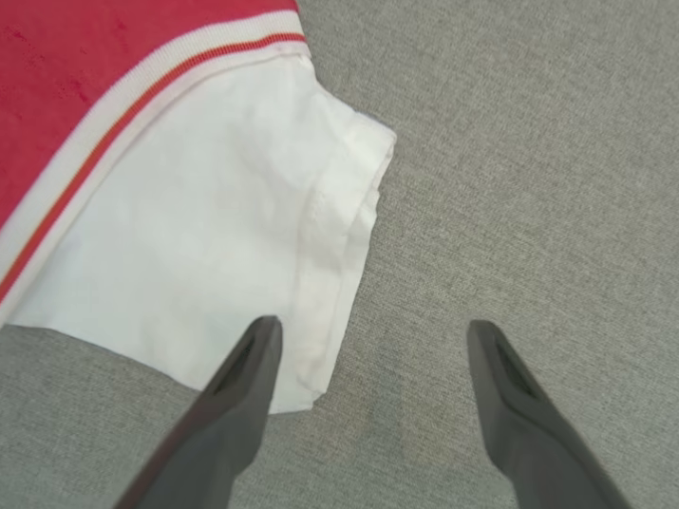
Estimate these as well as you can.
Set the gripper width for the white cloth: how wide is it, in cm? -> 9.4 cm
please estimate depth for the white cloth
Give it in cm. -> 16.5 cm
